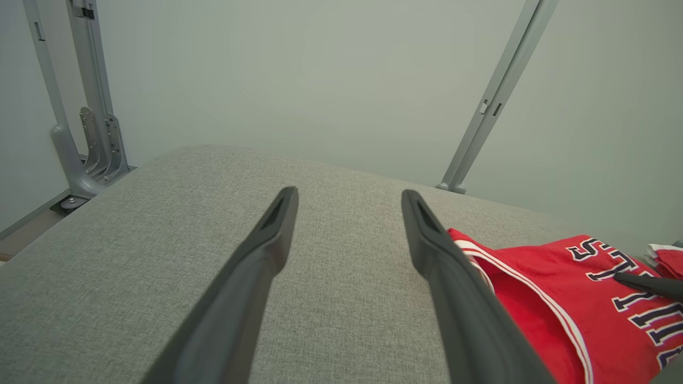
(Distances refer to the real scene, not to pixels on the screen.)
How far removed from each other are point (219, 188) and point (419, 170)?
54.3 centimetres

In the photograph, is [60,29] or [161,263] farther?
[60,29]

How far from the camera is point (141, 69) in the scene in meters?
0.588

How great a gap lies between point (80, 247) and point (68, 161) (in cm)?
51.6

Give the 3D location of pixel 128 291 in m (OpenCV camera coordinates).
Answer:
(-0.163, 0.082, 0.199)

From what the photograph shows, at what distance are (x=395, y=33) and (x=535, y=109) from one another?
38.9 cm

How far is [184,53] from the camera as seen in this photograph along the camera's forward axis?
56.8 centimetres

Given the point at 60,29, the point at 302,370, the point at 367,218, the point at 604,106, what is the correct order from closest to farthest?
the point at 302,370 < the point at 367,218 < the point at 60,29 < the point at 604,106

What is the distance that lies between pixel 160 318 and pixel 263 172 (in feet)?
0.736

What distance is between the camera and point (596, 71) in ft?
1.857

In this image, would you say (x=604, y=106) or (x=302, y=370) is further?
(x=604, y=106)

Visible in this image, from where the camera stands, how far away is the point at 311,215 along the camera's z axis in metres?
0.314

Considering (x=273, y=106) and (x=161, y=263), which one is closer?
(x=161, y=263)

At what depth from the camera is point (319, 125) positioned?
65.6 cm

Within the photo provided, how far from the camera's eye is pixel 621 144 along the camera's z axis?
2.115ft

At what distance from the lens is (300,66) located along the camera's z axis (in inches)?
22.92

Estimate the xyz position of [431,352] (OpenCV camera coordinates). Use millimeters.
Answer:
(74, 134, 208)

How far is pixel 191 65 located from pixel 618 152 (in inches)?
43.16

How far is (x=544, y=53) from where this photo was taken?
556 millimetres

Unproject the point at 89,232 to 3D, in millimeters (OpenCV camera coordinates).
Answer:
(-236, 43, 239)

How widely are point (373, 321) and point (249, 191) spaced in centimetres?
21.1

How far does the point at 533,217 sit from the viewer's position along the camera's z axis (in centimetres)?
43.8

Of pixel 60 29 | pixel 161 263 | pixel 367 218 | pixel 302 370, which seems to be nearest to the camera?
pixel 302 370
